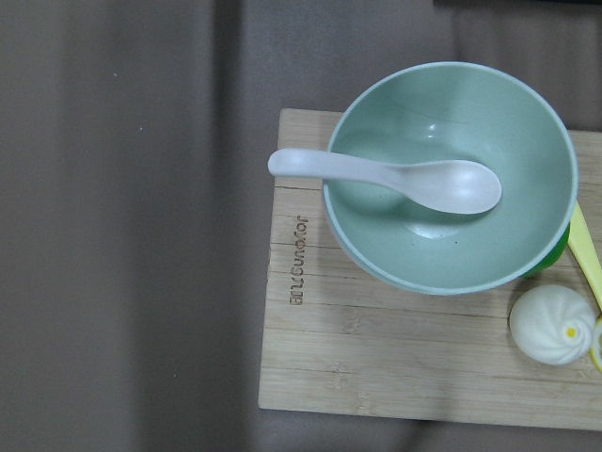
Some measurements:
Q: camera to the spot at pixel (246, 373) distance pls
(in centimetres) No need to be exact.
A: Approximately 36 centimetres.
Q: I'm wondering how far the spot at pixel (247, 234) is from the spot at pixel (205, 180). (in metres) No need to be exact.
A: Approximately 0.06 metres.
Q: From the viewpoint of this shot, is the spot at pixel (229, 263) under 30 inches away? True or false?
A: True.
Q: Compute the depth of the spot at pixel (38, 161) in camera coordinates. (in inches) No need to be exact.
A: Approximately 14 inches.
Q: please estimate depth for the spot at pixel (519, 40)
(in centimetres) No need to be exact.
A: Approximately 36 centimetres.
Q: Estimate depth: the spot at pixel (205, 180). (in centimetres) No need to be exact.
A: Approximately 36 centimetres.
